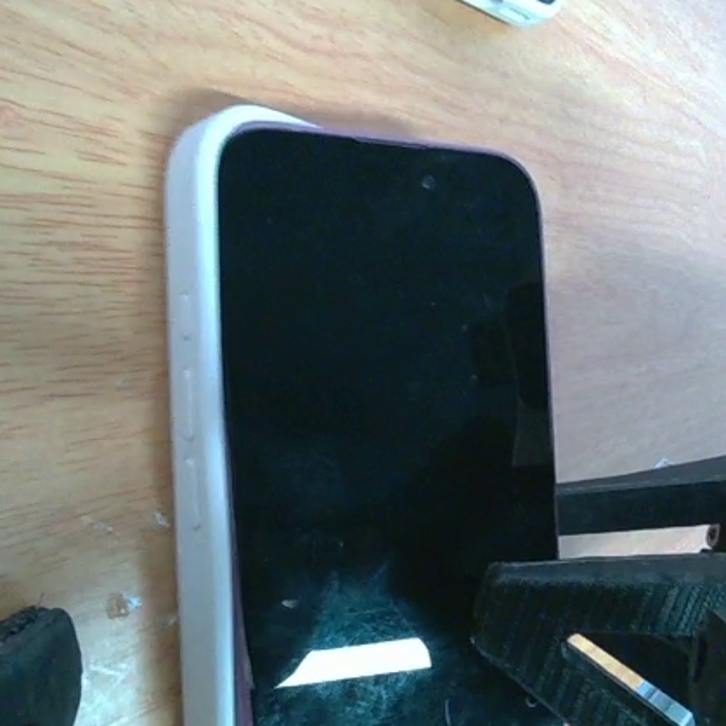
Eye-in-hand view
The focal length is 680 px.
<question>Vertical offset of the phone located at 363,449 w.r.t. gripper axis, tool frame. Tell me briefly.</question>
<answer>0.013 metres up relative to the gripper axis.</answer>
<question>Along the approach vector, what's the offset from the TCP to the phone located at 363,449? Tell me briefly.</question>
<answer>0.035 metres.</answer>
